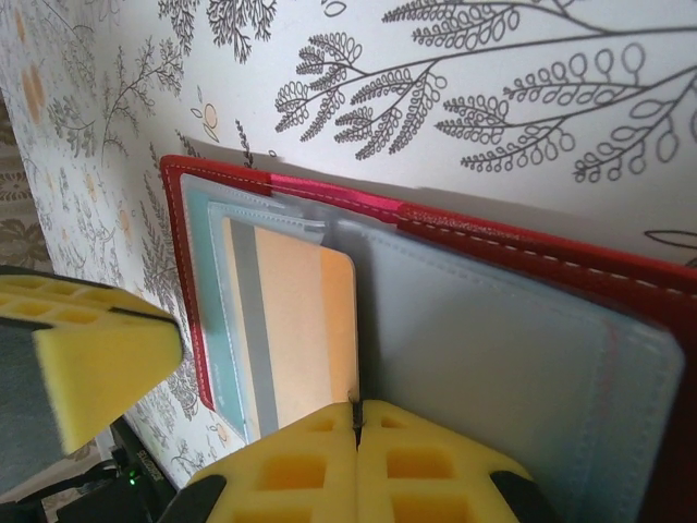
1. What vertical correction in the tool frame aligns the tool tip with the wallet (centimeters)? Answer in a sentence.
In gripper coordinates, the vertical delta from the gripper's pointing axis to the wallet is 3.5cm up.
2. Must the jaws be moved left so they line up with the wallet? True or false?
False.
